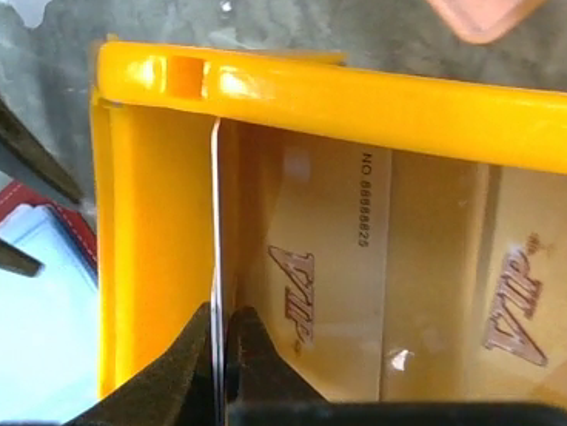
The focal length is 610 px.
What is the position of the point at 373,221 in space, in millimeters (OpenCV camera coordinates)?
(24, 2, 161)

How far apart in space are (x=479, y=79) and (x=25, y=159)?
0.379 ft

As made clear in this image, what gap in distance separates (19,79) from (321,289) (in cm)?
12.8

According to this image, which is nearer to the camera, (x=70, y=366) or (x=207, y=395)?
(x=207, y=395)

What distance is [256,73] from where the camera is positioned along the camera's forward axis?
9.3cm

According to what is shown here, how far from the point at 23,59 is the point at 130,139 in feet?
0.283

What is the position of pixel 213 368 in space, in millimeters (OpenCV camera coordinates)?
(-12, 27, 102)

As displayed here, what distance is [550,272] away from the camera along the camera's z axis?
14.8cm

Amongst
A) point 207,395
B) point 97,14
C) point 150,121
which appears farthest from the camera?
point 97,14

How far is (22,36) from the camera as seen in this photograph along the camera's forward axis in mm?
203

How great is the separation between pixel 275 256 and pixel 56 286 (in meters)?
0.088

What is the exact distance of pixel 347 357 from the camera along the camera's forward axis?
0.572ft

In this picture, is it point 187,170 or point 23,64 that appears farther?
point 23,64

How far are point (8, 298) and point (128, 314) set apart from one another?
8.8 cm

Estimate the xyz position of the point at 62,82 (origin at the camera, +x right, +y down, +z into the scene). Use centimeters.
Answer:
(-7.4, -4.4, 20.2)

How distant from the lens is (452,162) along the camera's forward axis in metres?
0.150

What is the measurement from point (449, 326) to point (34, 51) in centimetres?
15.8

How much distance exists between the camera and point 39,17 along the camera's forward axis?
0.199 metres

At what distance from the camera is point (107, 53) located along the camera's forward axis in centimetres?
10.2

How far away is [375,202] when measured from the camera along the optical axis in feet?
0.525

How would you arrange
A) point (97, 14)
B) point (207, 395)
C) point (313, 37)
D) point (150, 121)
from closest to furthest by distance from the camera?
1. point (207, 395)
2. point (150, 121)
3. point (313, 37)
4. point (97, 14)

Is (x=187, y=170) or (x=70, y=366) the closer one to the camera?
(x=187, y=170)

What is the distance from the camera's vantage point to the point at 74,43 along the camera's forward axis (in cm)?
19.6
